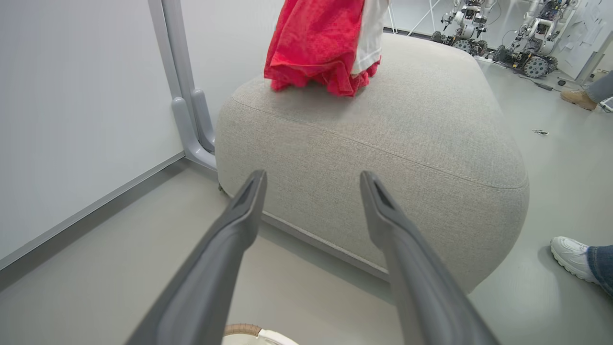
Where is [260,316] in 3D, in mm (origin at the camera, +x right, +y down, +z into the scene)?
(-89, 290, 436)

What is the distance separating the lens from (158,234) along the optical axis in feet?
1.793

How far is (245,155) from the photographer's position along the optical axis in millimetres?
430

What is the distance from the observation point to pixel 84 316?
395mm

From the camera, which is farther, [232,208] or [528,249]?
[528,249]

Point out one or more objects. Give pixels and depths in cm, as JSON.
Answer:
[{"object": "seat", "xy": [382, 120], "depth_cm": 37.0}, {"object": "red clothing", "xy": [316, 43], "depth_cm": 32.9}]

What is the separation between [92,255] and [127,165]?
0.211 metres

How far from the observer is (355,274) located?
20.56 inches

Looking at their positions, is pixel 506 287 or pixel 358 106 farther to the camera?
pixel 506 287

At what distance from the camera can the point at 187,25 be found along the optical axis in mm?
569

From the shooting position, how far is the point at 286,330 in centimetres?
42.3

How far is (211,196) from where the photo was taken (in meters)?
0.656

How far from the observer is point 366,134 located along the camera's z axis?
355 millimetres

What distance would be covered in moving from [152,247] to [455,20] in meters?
3.213

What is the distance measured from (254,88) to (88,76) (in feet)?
1.048

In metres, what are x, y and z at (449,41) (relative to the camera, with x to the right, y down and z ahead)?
(1.564, -1.345, 2.499)

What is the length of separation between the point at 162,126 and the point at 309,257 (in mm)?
502
